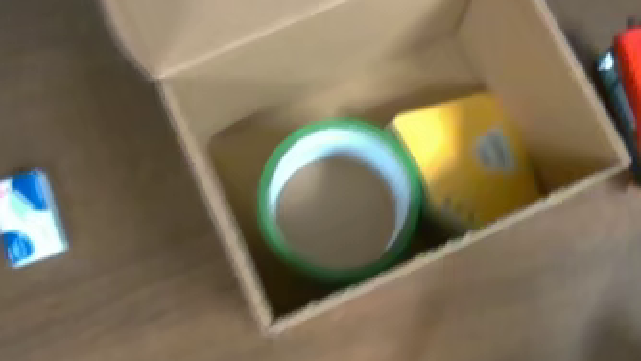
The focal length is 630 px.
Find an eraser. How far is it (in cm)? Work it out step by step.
Location: (18, 194)
Opposite edges: (13, 176), (39, 261)
Apparent size = sqrt((39 - 13)^2 + (261 - 176)^2) = 89 px
Real size ≈ 5.5 cm
Depth = focal length * real size / apparent size = 630 * 5.5 / 89 = 38.9 cm
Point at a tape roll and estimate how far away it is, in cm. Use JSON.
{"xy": [342, 139], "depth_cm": 36.4}
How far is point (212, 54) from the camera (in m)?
0.306
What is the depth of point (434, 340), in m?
0.381
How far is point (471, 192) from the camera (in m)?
0.363
